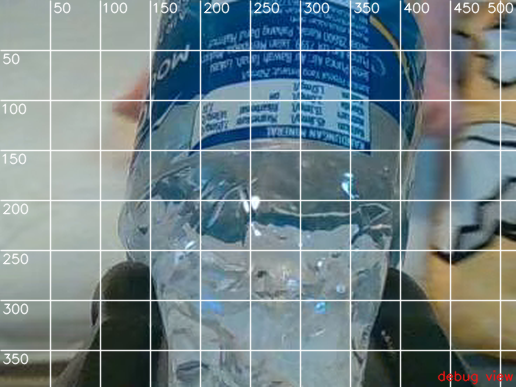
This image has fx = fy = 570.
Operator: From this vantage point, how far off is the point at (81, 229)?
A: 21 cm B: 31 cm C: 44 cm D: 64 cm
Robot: C
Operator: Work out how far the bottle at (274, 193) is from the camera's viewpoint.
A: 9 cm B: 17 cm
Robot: A
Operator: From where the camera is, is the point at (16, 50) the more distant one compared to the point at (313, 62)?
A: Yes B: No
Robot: A
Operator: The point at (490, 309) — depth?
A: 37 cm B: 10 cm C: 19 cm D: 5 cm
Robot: A
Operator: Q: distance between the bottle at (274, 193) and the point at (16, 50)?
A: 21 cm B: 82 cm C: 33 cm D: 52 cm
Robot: B
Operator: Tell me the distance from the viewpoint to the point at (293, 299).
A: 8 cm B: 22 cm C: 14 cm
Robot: A
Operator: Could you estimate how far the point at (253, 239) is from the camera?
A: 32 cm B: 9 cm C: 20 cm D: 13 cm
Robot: B
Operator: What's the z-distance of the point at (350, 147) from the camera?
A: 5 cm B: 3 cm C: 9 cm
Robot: C
